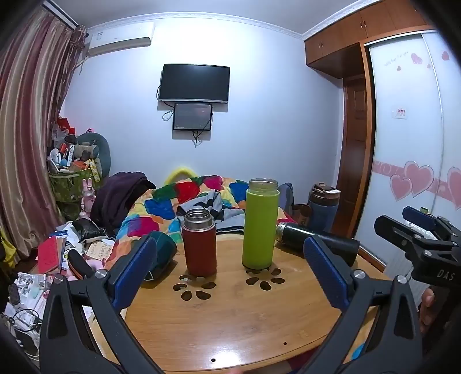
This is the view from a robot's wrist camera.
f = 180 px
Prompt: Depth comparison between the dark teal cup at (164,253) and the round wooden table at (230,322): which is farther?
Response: the dark teal cup

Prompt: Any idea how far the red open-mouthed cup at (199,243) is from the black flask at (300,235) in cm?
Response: about 23.3cm

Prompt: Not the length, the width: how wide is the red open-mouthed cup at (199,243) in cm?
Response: about 5.8cm

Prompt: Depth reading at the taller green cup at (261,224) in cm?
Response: about 31.5cm

